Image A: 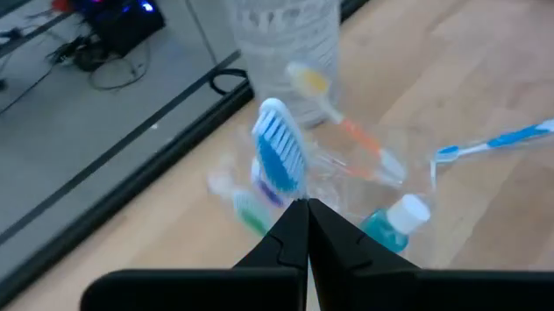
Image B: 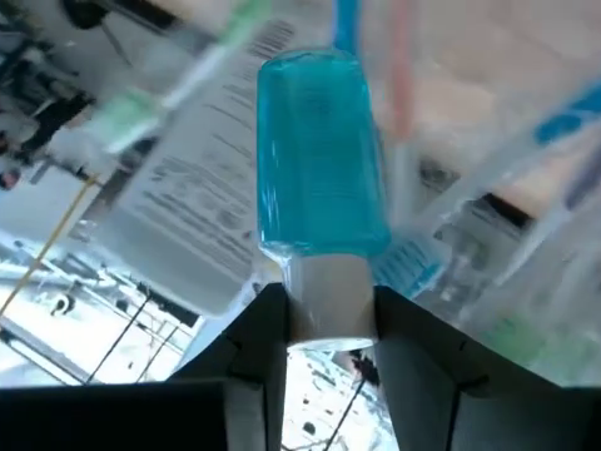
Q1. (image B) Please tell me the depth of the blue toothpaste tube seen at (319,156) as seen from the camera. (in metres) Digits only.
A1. 0.11

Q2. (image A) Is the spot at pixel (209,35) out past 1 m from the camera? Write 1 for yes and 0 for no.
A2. 1

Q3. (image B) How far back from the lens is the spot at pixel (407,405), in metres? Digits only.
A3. 0.08

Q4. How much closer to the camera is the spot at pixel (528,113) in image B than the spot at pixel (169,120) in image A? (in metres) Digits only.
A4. 1.43

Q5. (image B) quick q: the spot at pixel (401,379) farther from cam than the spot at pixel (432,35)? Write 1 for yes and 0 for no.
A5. 0

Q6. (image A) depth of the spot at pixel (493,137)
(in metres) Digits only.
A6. 0.31

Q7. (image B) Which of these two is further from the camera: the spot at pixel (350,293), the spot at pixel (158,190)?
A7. spot at pixel (158,190)

